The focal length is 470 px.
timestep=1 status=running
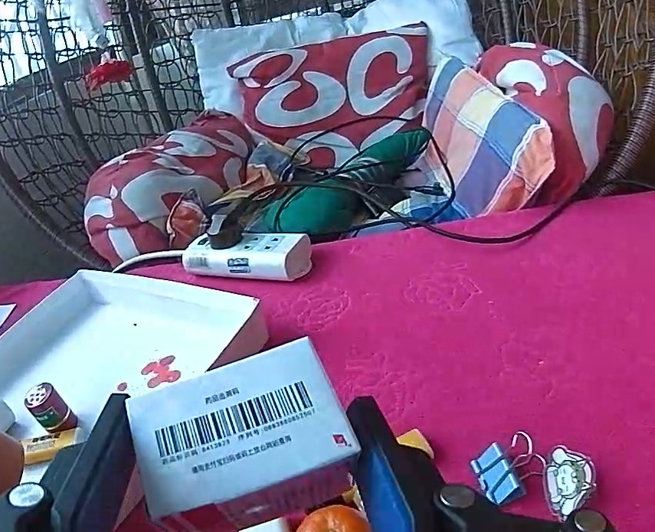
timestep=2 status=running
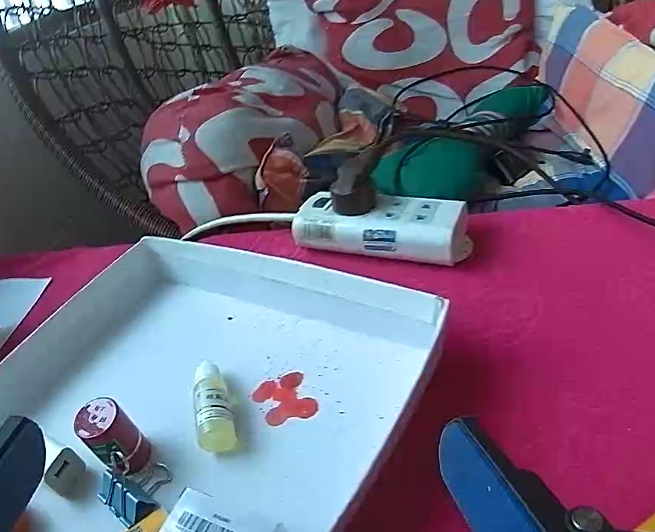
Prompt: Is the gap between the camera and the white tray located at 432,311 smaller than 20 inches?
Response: Yes

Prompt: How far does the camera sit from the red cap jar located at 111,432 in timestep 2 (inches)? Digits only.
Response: 8.3

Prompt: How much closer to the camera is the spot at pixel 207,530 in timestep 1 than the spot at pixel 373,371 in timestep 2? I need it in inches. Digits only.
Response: 6.6

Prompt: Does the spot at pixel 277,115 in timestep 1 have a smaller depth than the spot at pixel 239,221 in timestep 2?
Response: No

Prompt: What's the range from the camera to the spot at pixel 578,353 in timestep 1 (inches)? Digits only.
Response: 11.5

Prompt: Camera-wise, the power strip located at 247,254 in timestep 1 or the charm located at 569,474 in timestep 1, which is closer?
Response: charm

